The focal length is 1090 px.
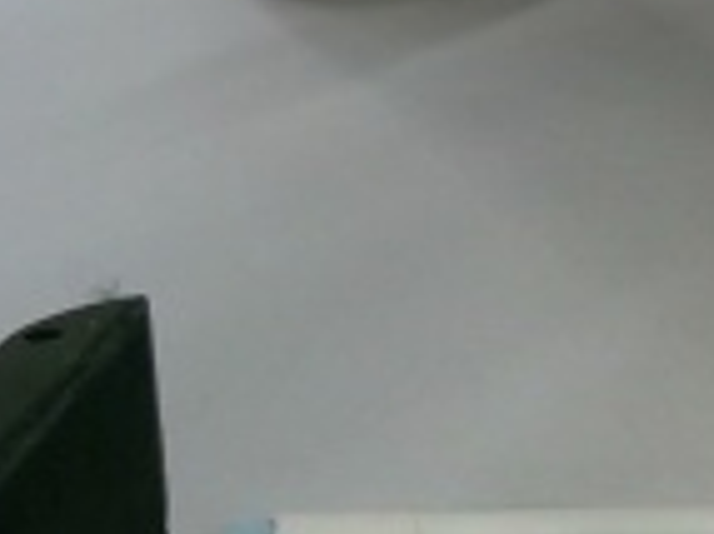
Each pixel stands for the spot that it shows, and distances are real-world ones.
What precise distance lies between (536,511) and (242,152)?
98 mm

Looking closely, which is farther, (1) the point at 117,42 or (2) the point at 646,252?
(1) the point at 117,42

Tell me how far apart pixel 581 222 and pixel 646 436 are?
0.169ft

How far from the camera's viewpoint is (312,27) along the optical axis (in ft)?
0.827

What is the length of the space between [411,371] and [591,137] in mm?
76

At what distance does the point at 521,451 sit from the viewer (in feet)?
0.587

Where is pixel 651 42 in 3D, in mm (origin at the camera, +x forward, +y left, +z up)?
(258, -72, 55)

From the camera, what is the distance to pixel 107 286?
19.8 centimetres

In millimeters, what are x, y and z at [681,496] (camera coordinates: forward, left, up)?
(174, -54, -38)

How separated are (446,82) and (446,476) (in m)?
0.101

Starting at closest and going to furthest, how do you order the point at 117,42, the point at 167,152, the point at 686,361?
the point at 686,361 → the point at 167,152 → the point at 117,42

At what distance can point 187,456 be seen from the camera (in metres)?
0.175

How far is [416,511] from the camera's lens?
170mm

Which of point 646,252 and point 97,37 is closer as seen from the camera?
point 646,252

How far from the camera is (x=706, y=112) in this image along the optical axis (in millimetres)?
242

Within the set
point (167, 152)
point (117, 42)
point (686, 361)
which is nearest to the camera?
point (686, 361)

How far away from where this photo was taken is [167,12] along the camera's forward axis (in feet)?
0.827

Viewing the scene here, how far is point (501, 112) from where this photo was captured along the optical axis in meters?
0.237

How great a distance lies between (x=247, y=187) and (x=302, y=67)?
4.0 cm

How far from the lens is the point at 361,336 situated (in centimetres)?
19.3

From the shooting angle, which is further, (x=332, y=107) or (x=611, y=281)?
(x=332, y=107)

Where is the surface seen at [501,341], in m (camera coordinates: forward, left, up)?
(0.194, -0.026, -0.013)

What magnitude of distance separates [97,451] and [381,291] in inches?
4.59
